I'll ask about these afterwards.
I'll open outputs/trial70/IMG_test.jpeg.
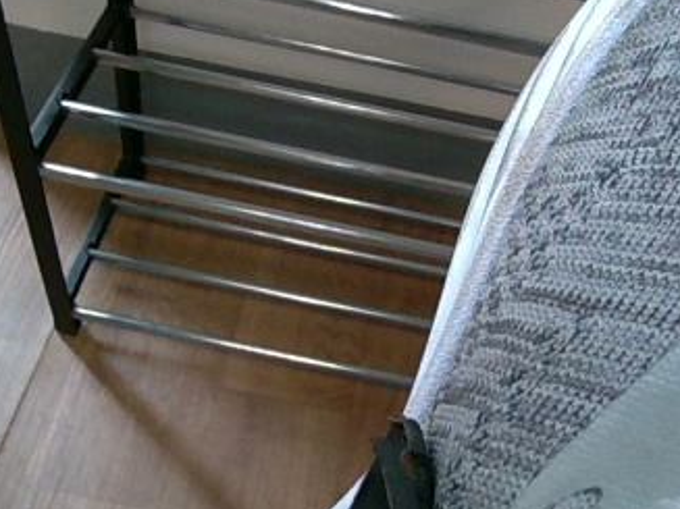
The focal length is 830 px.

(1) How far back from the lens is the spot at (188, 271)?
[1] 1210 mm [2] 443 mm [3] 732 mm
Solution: 3
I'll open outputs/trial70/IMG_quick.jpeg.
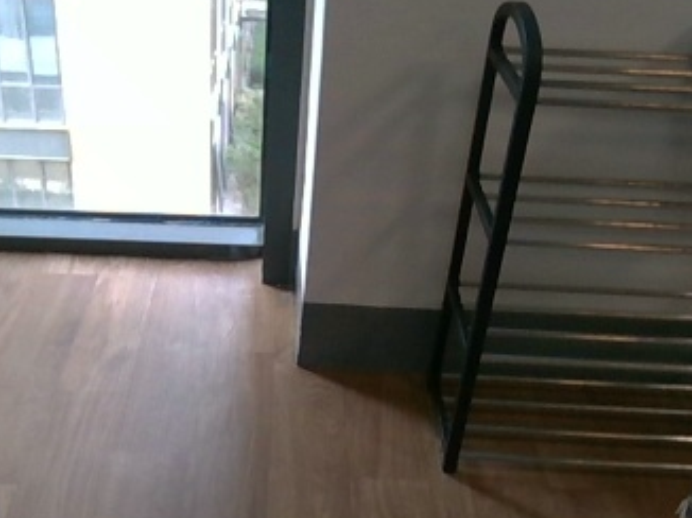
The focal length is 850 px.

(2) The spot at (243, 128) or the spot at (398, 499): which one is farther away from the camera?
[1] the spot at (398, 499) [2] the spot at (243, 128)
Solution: 2
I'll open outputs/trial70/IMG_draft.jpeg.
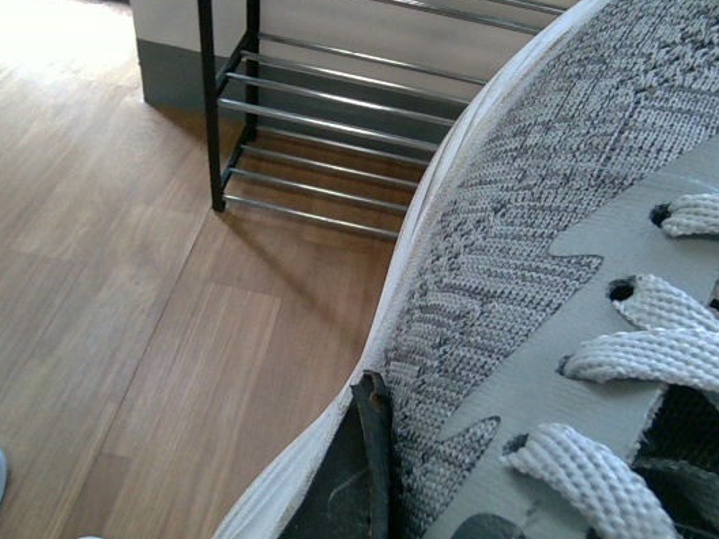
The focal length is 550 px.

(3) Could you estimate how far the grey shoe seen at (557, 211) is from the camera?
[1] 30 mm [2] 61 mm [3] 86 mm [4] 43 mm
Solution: 3
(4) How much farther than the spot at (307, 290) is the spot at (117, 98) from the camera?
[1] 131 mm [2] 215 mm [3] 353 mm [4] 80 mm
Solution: 2
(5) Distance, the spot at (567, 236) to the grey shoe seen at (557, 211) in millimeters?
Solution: 5 mm
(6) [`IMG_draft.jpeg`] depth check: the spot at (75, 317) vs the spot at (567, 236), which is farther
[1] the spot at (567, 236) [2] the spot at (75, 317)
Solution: 2
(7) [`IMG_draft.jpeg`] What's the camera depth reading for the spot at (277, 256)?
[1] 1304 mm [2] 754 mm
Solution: 2
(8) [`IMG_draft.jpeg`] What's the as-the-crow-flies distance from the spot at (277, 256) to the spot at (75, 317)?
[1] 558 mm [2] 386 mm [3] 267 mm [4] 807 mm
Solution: 3
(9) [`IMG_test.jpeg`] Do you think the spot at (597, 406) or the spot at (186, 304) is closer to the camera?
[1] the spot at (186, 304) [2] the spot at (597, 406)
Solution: 2
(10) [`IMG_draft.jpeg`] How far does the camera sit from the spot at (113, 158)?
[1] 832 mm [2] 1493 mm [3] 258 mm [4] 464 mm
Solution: 1
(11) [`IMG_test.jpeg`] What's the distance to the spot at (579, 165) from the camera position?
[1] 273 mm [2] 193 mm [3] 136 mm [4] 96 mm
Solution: 4
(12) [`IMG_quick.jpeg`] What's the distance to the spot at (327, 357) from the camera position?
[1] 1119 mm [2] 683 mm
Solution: 1
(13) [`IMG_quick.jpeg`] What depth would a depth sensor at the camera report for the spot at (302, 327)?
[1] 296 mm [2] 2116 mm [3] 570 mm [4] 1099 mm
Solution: 4
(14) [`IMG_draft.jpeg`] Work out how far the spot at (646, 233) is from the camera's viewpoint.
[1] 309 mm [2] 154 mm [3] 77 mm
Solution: 3
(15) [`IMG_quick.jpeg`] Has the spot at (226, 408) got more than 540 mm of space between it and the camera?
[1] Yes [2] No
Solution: 1
